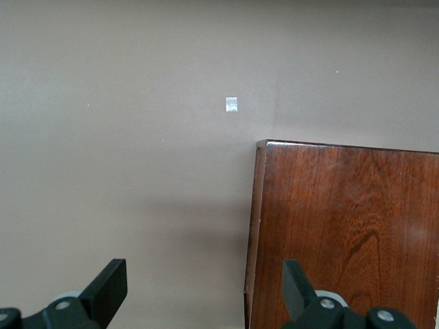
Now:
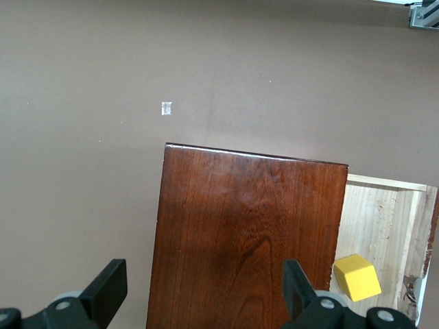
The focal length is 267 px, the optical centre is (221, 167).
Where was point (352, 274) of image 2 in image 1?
out of view
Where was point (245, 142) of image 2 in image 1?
[313, 135]
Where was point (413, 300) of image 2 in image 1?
out of view
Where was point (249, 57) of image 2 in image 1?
[315, 47]
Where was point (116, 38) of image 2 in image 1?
[177, 34]
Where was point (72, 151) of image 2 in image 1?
[135, 152]
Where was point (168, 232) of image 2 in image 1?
[272, 230]
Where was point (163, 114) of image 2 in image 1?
[228, 110]
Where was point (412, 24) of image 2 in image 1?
out of view
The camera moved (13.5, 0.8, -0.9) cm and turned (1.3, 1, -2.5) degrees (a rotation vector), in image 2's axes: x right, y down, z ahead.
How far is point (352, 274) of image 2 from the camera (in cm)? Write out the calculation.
Same point in image 1: out of view, so can't triangulate
Depth by eye ≈ 41.1 cm
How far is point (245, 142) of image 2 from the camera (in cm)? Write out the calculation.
Same point in image 1: (313, 135)
Lens distortion: small
Without the rotation = (313, 135) rotated by (-1.3, -1, 2.5) degrees = (309, 145)
Disparity in x = 309 - 245 = 64 px
Pixels from centre = 309 - 221 = 88 px
Depth = (focal length × move right - pixels from centre × move ahead) / disparity = (267 × 13.5 - 88 × (-0.9)) / 64 = (3604.5 - (-79.2)) / 64 = 3683.7 / 64 = 57.6 cm
